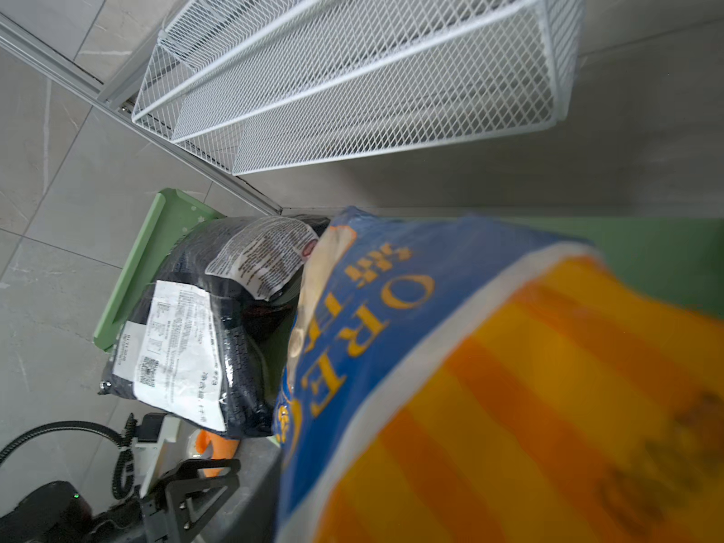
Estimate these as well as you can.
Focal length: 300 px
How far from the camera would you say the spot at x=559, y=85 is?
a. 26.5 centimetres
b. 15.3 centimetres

b

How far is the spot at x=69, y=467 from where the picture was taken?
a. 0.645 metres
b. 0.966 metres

a

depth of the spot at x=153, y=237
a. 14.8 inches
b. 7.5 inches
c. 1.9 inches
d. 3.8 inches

a

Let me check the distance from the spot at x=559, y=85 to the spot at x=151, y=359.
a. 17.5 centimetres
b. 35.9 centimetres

b

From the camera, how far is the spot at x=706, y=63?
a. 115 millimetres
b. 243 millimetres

b

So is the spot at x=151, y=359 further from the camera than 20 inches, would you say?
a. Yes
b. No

b

